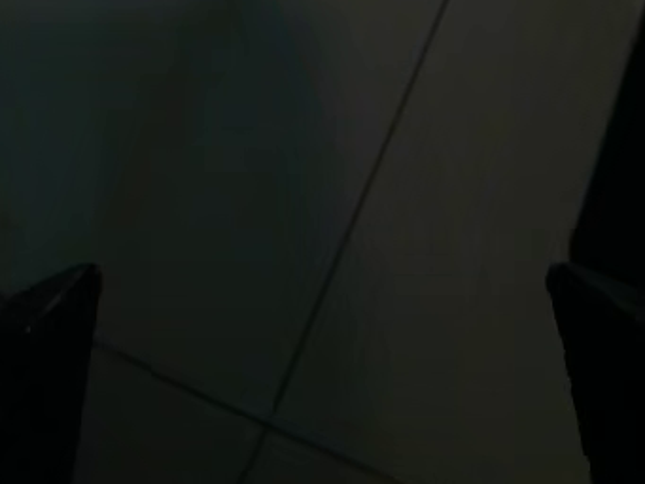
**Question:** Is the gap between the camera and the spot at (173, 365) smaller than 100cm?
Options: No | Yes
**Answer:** Yes

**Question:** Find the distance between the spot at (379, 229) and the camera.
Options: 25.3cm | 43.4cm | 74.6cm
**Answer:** 74.6cm

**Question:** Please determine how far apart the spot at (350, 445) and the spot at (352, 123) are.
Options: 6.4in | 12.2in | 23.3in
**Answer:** 12.2in

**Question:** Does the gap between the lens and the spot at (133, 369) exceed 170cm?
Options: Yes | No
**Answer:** No

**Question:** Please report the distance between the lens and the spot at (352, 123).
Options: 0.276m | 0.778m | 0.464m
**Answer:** 0.778m

